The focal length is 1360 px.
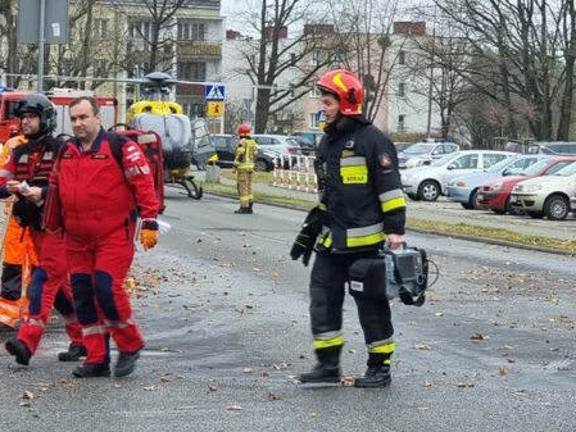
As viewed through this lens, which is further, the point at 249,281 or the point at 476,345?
the point at 249,281

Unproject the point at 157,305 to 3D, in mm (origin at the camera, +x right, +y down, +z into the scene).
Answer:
(-1240, 851, 12881)

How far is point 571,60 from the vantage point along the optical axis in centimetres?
6001

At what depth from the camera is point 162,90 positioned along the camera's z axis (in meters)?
38.8

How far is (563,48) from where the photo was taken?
60510mm

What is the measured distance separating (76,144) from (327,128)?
1640 millimetres

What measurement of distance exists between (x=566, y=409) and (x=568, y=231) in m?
20.1

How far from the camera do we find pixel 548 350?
1023 centimetres

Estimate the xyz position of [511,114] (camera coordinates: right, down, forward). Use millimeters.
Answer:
(10435, -4739, 63826)

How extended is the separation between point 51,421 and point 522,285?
9328mm

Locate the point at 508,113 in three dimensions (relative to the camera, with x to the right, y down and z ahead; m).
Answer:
(10.22, -4.75, 63.23)

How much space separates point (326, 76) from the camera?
28.1 feet

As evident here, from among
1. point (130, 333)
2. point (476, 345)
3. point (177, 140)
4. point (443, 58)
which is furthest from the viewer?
point (443, 58)

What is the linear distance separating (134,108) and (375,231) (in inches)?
1131

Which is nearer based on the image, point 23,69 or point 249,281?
point 249,281

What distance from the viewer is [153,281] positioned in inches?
592

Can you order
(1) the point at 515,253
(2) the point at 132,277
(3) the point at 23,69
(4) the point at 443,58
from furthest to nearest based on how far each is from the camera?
(3) the point at 23,69
(4) the point at 443,58
(1) the point at 515,253
(2) the point at 132,277

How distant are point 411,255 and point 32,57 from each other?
5967 centimetres

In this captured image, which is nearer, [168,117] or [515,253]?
[515,253]

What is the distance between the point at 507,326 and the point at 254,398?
425 cm

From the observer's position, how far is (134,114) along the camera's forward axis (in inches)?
1436

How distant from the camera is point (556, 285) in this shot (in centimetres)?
1578

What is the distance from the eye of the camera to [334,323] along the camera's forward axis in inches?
337
